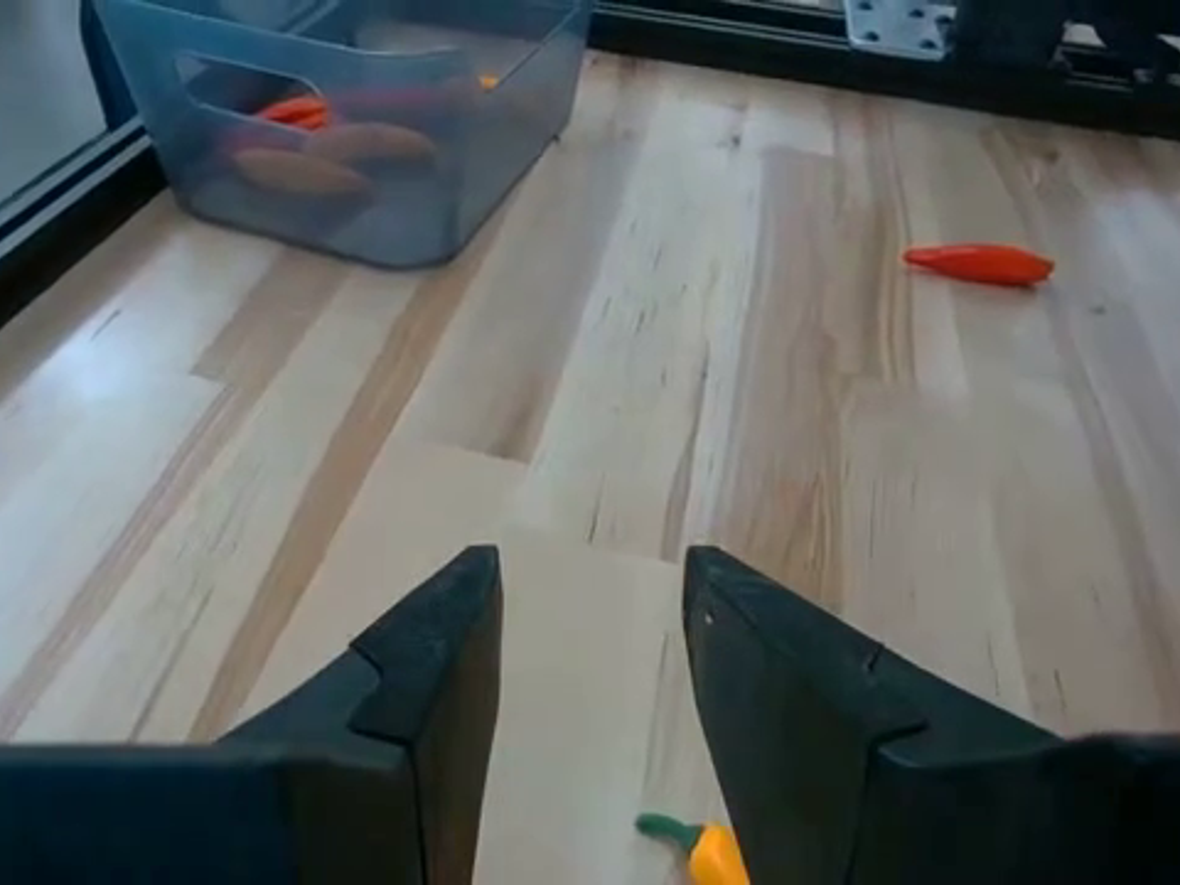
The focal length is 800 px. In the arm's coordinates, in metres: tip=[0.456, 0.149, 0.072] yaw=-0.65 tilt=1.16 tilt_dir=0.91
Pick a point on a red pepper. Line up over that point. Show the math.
Red pepper: at (977, 261)
Going straight down, the gripper lands at: (567, 820)
Offset right in the picture ≈ 0.168 m
Offset up in the picture ≈ 0.210 m
Picture right, in the arm's axes = (cos(yaw), sin(yaw)) = (cos(-0.65), sin(-0.65)) = (0.796, -0.605)
Picture up, in the arm's axes = (-sin(yaw), cos(yaw)) = (0.605, 0.796)
Move = offset right · picture right + offset up · picture up = 0.168 · (0.796, -0.605) + 0.210 · (0.605, 0.796) = (0.261, 0.066) m
New position = tip + move = (0.456, 0.149) + (0.261, 0.066) = (0.717, 0.215) m
Length of the move = √(0.261² + 0.066²) = 0.269 m
Already lined up (within 0.02 m)? 0.269 ≥ 0.02, so no
